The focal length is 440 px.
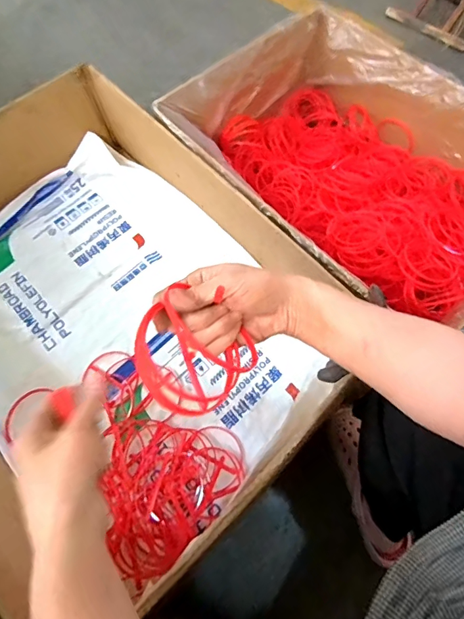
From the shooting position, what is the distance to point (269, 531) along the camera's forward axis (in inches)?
30.65

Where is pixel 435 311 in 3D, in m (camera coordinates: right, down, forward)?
(0.331, 0.002, 0.689)

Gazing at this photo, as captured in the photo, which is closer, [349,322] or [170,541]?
[349,322]

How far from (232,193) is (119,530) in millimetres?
466

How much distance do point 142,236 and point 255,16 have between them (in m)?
0.953

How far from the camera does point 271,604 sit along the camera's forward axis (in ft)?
2.421

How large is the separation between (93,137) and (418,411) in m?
0.720

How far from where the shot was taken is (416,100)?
2.462ft

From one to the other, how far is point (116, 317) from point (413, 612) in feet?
1.809

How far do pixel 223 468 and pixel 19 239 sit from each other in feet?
1.693

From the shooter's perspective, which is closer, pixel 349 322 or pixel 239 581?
pixel 349 322

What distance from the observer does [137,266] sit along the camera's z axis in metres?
0.774

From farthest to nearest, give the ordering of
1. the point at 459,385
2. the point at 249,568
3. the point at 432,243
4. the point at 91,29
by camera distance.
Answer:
the point at 91,29, the point at 249,568, the point at 432,243, the point at 459,385

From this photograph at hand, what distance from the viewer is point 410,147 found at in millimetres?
849

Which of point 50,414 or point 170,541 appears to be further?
point 170,541

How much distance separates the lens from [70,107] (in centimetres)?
75.1

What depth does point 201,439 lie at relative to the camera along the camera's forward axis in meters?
0.655

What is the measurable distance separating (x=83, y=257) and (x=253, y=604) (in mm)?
625

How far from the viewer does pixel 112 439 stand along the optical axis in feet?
2.135

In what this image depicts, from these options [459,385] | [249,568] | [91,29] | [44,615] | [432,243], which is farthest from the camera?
[91,29]

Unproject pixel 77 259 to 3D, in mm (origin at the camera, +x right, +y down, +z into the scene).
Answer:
(-265, -90, 775)

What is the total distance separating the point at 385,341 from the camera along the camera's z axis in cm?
36.2

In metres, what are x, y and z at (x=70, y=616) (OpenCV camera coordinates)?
(-0.095, 0.182, 0.293)
